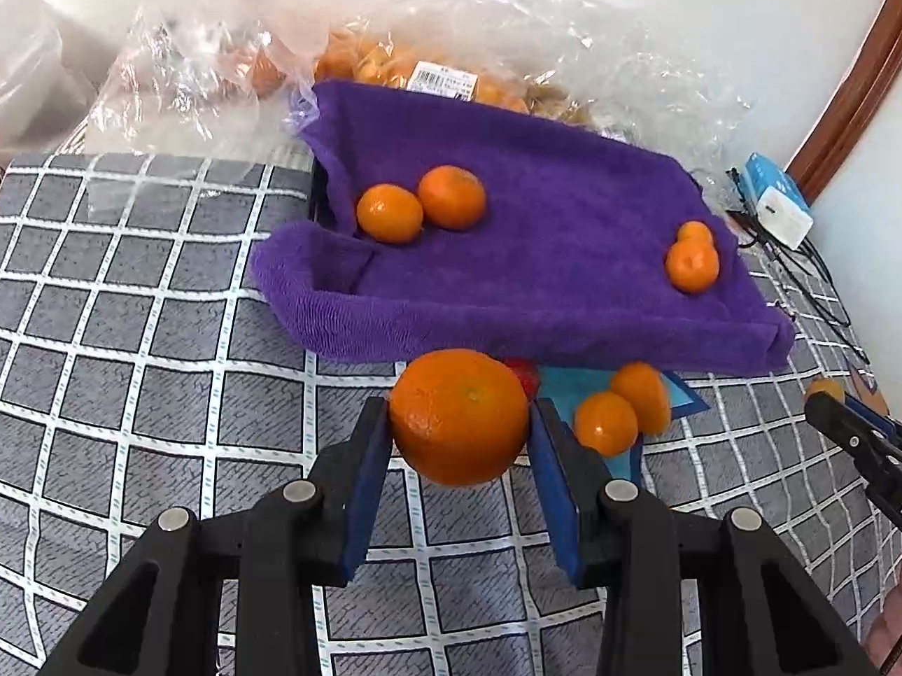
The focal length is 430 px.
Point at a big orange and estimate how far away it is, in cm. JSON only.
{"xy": [455, 406], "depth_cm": 10.6}
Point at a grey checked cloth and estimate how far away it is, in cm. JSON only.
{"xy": [113, 371], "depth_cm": 14.8}
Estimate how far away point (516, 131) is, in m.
0.330
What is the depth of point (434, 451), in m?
0.103
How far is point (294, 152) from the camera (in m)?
0.267
